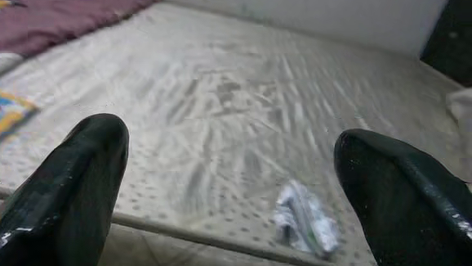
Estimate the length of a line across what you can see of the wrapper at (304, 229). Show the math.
Physical size ≈ 6.2 cm
Edges: (297, 249), (317, 198)
Size in pixels = √((317 − 297)² + (249 − 198)²) = 55 px
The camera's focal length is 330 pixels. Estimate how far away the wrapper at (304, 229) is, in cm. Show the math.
Distance from the camera = focal length × physical size ÷ size in pixels = 330 × 6.2 ÷ 55 = 37.2 cm
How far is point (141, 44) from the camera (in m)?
0.89
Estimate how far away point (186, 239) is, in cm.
35.8
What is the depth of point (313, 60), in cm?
110.1
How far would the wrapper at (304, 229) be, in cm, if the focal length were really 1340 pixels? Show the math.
Distance from the camera = focal length × physical size ÷ size in pixels = 1340 × 6.2 ÷ 55 = 151.1 cm
